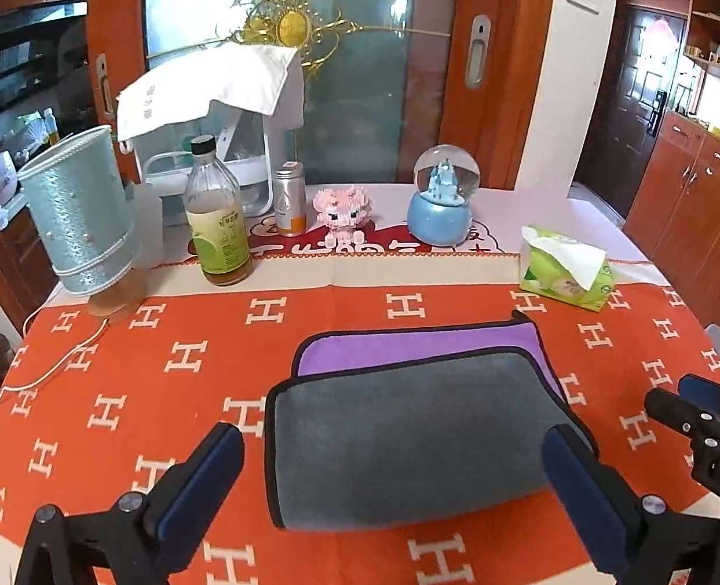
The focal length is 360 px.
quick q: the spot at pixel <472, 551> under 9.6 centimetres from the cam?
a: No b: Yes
a
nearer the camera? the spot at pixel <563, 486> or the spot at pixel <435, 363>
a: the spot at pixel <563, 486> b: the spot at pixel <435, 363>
a
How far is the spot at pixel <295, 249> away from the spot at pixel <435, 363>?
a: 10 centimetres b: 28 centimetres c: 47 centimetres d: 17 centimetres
b
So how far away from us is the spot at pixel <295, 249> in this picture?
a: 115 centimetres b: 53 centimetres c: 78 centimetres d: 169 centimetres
b
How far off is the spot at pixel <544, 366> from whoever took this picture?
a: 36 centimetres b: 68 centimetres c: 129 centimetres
a
